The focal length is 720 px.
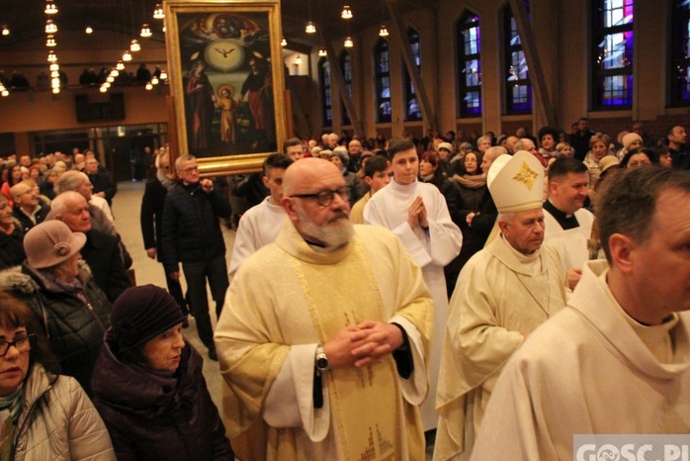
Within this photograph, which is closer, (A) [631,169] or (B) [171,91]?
(A) [631,169]

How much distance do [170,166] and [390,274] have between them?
4369 millimetres

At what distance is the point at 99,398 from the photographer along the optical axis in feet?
8.91

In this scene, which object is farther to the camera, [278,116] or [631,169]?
[278,116]

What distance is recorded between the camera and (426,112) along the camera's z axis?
73.7ft

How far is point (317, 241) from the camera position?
302 centimetres

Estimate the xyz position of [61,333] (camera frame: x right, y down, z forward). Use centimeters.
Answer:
(-128, 47, 324)

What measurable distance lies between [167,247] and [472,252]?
2650 millimetres

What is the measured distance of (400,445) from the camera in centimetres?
303

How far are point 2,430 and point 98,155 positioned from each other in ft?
113

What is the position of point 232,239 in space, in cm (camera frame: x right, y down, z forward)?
(-202, 17, 1299)

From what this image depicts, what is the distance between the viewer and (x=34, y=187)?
22.0ft

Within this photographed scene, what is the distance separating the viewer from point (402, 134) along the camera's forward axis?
2455 centimetres

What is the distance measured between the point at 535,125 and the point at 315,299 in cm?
1683

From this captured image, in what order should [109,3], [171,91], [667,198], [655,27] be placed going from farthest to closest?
[109,3]
[655,27]
[171,91]
[667,198]

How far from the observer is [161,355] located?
8.96 ft

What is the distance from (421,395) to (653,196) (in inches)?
59.8

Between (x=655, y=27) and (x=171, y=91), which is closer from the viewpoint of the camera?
(x=171, y=91)

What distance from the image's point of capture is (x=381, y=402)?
296 centimetres

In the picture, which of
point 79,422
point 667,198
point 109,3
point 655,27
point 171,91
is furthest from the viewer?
point 109,3

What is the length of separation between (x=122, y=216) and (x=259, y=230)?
49.1 feet

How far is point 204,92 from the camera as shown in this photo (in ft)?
20.7

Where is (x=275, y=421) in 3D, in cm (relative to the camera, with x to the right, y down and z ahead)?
(-27, 74, 280)
